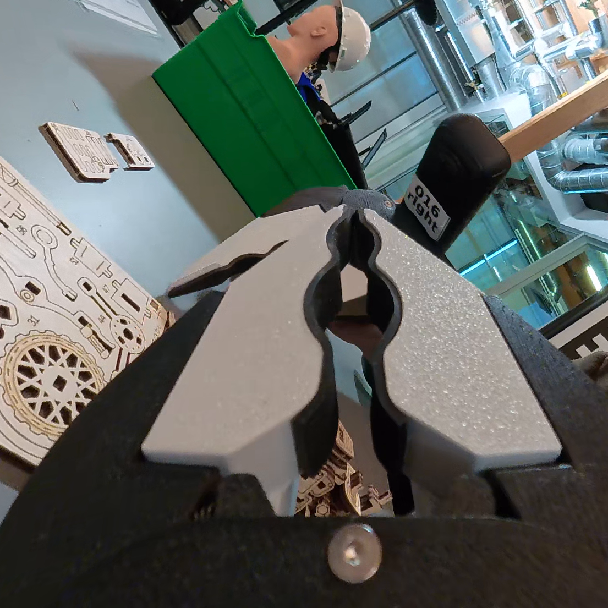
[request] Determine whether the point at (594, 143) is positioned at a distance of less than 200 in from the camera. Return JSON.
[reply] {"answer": true}
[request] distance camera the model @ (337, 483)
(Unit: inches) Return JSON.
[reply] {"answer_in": 8.1}
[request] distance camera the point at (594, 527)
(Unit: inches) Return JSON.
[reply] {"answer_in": 2.2}
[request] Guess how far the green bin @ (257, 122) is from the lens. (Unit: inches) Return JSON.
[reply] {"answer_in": 15.7}
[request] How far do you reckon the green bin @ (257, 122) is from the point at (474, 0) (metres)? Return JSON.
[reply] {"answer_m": 4.955}
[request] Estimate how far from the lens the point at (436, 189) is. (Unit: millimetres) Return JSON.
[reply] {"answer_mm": 251}
